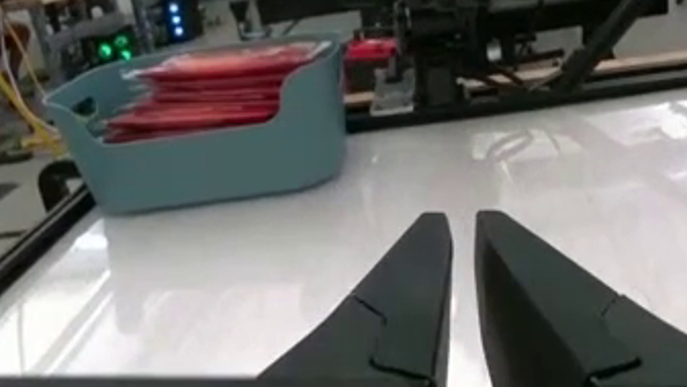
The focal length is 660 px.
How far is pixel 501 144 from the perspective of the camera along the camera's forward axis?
64.8cm

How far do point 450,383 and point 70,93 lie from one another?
1.639ft

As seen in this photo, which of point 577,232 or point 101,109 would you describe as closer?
point 577,232

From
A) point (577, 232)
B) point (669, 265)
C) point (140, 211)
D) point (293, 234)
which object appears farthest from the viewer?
point (140, 211)

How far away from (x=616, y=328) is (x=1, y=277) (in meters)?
0.574

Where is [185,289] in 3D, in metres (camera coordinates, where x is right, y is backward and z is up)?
(-0.114, -0.503, -0.069)

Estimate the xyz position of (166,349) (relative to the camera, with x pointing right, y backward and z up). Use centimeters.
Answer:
(-10.9, -43.5, -9.6)

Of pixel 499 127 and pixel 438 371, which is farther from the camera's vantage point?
pixel 499 127

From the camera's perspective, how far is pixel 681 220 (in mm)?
453

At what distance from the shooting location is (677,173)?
0.519m

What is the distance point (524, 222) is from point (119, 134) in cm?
39.0

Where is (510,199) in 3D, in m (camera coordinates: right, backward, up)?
(0.137, -0.536, -0.005)

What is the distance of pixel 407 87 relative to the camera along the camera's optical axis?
816 millimetres

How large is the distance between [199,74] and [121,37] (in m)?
4.816

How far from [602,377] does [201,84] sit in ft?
2.038

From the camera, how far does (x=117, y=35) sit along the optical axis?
507.6cm

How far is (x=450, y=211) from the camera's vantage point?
533mm

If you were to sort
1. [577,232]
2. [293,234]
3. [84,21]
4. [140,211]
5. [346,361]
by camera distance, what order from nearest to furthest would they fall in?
1. [346,361]
2. [577,232]
3. [293,234]
4. [140,211]
5. [84,21]

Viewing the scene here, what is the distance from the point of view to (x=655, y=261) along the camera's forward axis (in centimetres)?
41.6

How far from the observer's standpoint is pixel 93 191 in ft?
2.102

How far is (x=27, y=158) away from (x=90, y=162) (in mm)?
3800

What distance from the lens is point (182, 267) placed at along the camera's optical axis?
21.05 inches

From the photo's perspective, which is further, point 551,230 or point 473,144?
point 473,144
